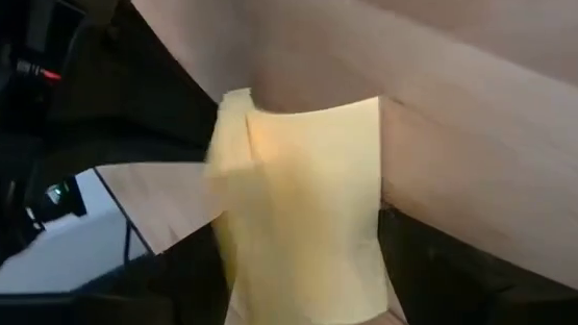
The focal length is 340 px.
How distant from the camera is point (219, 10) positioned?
11.6 centimetres

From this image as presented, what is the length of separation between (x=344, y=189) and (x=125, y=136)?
0.076 meters

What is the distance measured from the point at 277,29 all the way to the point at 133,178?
20.8 cm

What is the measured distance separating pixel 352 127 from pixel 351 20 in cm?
2.7

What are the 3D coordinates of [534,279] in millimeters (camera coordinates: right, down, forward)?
(46, 22, 64)

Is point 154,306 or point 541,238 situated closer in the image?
point 154,306

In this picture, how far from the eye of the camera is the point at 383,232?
101 mm

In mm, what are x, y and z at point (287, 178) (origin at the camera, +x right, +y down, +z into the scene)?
(0, 5, 107)

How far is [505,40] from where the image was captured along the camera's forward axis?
0.203 ft

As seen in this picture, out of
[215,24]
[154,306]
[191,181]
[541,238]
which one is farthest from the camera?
[191,181]

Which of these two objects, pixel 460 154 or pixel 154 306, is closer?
pixel 154 306

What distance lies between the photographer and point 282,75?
0.346 ft

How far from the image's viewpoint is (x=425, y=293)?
0.081 metres

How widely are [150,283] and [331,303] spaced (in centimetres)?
7.7

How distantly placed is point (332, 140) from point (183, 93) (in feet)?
0.197

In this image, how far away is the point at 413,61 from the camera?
75mm

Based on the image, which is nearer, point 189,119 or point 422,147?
point 422,147

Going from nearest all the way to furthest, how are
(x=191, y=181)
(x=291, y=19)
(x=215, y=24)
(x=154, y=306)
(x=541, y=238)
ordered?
(x=154, y=306) → (x=541, y=238) → (x=291, y=19) → (x=215, y=24) → (x=191, y=181)

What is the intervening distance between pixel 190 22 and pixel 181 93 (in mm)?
31

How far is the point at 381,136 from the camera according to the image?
88 mm

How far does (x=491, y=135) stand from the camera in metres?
0.069

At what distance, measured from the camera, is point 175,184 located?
0.204 metres

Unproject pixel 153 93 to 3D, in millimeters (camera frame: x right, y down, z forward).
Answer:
(-47, -24, 116)
